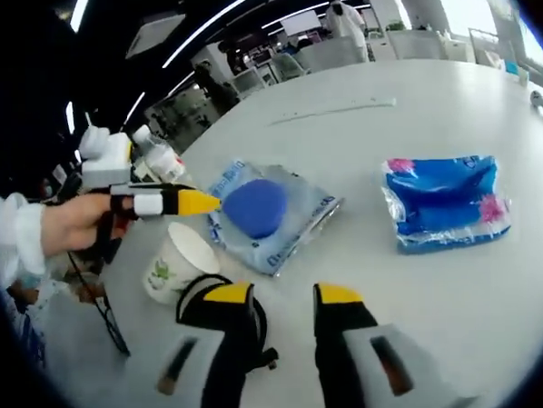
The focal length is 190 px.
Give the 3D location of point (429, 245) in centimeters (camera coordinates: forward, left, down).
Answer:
(11.4, -13.0, 3.5)

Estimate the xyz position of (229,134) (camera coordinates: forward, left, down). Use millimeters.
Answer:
(562, 134, -216)

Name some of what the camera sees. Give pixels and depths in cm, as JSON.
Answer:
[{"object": "tissue pack", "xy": [444, 202], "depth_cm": 11.8}, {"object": "white table", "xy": [418, 326], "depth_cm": 8.3}, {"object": "white paper cup", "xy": [177, 259], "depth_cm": 16.5}]

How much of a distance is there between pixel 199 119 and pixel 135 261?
4.681 metres

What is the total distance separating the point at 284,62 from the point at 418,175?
274.8cm

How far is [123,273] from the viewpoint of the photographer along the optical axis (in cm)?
31.6

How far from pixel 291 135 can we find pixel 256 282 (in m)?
0.285

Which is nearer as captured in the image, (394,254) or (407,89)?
(394,254)

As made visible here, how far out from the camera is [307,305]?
138 millimetres

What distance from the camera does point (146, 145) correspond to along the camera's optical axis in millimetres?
267

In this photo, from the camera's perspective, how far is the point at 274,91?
78.6cm

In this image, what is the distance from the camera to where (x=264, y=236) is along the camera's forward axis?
204mm

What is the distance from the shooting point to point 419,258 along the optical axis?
116mm

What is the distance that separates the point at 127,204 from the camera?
0.592 feet

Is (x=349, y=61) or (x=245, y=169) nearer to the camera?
(x=245, y=169)

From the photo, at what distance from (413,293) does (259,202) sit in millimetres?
196

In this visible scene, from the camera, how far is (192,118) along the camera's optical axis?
4252mm

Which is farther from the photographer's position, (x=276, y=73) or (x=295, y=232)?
(x=276, y=73)
